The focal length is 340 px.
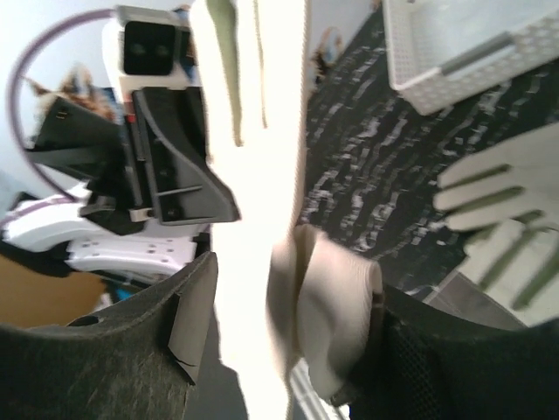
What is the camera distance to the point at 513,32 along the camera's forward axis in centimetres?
38.5

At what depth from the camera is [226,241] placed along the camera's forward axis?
0.219 m

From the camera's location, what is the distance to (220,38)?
171 mm

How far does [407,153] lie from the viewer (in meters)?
0.524

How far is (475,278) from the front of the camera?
0.385 metres

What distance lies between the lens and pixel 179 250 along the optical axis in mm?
532

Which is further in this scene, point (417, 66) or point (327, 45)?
point (327, 45)

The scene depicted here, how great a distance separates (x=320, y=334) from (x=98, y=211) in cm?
31.9

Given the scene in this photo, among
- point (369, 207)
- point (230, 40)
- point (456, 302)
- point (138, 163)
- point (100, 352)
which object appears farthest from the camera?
point (369, 207)

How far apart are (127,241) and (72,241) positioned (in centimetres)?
8.4

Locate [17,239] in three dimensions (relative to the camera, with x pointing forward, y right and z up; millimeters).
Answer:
(464, -359, -35)

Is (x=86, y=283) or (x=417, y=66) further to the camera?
(x=86, y=283)

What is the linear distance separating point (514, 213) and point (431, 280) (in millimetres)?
119

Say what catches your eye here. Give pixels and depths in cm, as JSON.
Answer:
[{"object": "glove", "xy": [336, 306], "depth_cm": 10.1}]

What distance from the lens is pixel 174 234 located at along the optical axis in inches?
21.24

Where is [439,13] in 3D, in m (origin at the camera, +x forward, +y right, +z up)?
(0.589, 0.278, 0.348)

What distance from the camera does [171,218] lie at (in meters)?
0.249

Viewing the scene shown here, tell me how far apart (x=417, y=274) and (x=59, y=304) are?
2.800 ft
